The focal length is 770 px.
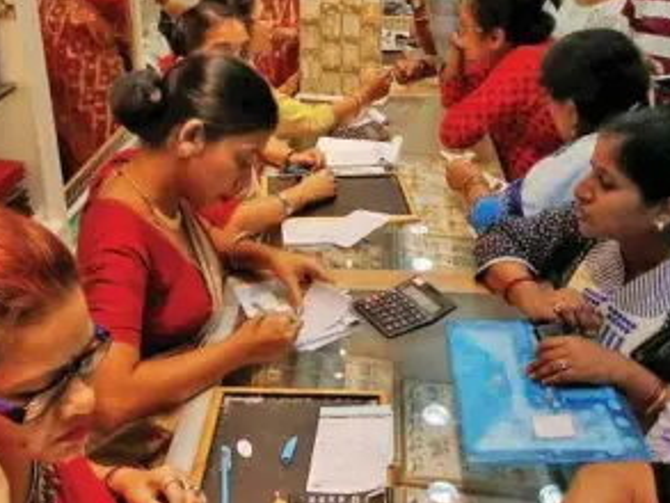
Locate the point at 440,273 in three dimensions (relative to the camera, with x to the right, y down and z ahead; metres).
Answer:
(0.28, 0.06, 1.99)

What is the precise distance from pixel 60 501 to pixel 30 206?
1.74m

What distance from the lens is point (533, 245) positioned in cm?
196

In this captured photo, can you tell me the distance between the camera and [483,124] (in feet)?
8.68

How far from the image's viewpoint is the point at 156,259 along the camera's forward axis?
165 cm

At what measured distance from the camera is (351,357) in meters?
1.60

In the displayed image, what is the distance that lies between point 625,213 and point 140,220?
1.01 meters

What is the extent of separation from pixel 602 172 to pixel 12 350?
119 centimetres

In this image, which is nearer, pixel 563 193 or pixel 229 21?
pixel 563 193

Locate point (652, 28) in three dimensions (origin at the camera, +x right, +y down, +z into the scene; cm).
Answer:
(128, -90, 305)

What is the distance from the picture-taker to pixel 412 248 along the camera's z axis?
7.08 feet

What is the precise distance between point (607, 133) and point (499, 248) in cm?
45

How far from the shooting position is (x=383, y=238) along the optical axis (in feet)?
7.28

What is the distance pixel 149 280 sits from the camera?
1.65 metres

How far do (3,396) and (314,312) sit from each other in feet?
3.04

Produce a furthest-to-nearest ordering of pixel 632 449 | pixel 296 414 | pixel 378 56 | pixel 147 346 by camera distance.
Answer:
pixel 378 56, pixel 147 346, pixel 296 414, pixel 632 449

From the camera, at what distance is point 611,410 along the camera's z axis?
4.00 ft

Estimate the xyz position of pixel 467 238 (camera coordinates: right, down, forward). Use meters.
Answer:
(0.39, -0.04, 2.23)

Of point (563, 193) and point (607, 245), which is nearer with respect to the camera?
point (607, 245)

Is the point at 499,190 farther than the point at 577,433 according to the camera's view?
Yes

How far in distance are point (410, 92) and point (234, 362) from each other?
2318 mm

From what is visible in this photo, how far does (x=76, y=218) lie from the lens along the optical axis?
2.93 meters

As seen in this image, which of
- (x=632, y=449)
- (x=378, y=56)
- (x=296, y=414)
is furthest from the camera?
(x=378, y=56)
